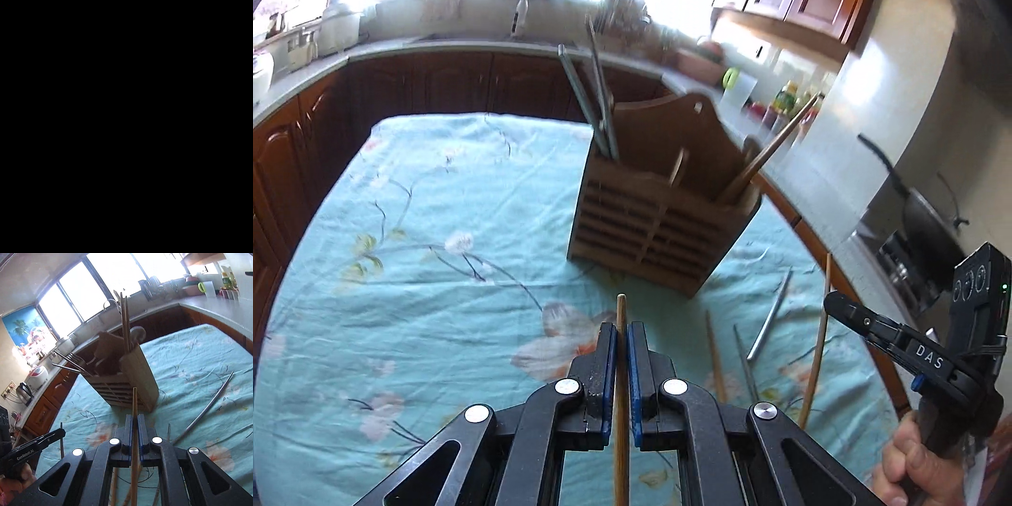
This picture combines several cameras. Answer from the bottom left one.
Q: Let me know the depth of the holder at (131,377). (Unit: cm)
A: 20.8 centimetres
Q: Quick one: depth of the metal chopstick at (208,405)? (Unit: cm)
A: 18.7 centimetres
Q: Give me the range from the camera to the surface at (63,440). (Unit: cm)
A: 32.8 centimetres
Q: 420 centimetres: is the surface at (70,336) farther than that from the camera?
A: nope
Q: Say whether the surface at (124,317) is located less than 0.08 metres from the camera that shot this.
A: nope
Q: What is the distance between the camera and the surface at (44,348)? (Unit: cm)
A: 169.3 centimetres
